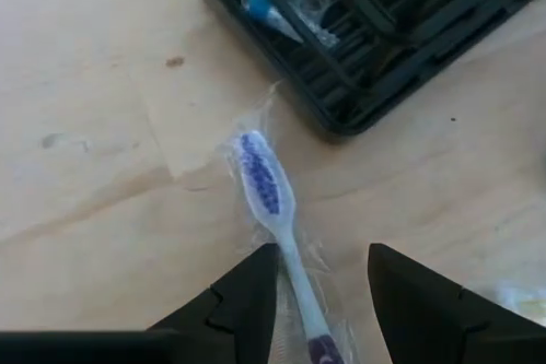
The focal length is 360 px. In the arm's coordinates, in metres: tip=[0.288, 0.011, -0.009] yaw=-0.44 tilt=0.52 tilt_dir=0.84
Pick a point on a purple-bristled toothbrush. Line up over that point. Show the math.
Purple-bristled toothbrush: at (266, 184)
Spot straight below the gripper: (317, 255)
Gap right in the image ~ -0.017 m
Gap up in the image ~ 0.022 m
Image right, in the arm's axes = (cos(yaw), sin(yaw)) = (cos(-0.44), sin(-0.44)) = (0.905, -0.426)
Image up, in the arm's axes = (-sin(yaw), cos(yaw)) = (0.426, 0.905)
Move = gap right * image right + gap up * image up = -0.017 * (0.905, -0.426) + 0.022 * (0.426, 0.905) = (-0.006, 0.027) m
Target = tip + move = (0.288, 0.011) + (-0.006, 0.027) = (0.282, 0.038) m
Length of the move = sqrt((-0.006)**2 + 0.027**2) = 0.028 m
Lined up already (within 0.02 m)? 0.028 >= 0.02, so no
